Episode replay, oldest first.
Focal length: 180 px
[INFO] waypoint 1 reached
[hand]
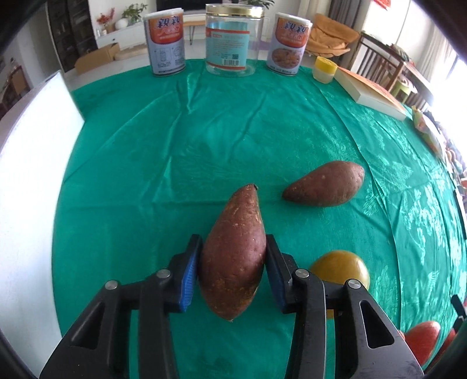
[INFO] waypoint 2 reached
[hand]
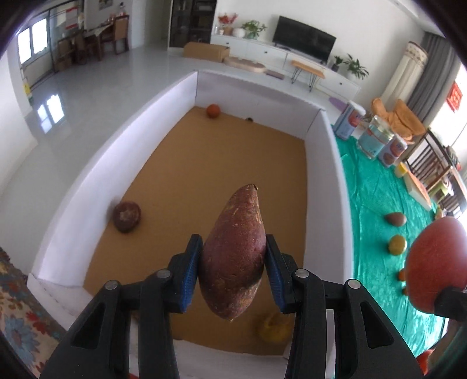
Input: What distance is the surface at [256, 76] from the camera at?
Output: 1938 mm.
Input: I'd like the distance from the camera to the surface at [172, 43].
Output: 2155 mm.
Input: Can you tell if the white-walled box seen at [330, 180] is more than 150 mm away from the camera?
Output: Yes.
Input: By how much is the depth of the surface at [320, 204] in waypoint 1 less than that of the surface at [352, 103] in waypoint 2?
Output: 239 mm.
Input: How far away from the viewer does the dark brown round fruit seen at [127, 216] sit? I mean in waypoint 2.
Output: 210 mm.
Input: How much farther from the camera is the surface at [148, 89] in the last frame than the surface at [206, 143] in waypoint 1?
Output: 1284 mm.
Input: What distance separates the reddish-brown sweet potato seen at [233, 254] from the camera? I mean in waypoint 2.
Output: 93 mm.
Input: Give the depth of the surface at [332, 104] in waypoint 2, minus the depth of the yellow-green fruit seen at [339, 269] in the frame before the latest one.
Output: 1859 mm.
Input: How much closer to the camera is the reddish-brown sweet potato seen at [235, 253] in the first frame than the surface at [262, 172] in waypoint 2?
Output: 227 mm.
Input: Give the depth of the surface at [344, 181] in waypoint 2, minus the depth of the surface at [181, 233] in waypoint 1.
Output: 72 mm.
